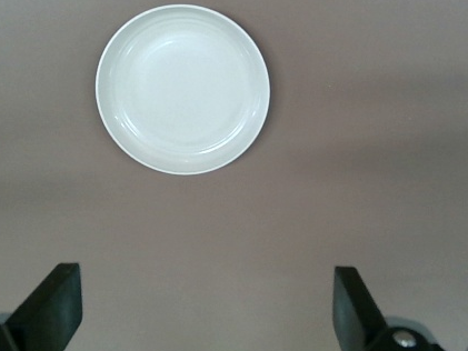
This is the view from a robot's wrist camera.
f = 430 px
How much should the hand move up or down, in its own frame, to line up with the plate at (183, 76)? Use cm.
It's 7.0 cm up.
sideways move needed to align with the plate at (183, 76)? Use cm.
Close to 5.1 cm to the left.
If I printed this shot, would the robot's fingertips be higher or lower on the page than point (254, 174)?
The robot's fingertips are lower in the shot.
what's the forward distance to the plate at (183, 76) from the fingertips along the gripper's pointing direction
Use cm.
Close to 35.5 cm.
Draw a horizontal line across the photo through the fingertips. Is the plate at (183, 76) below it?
No.
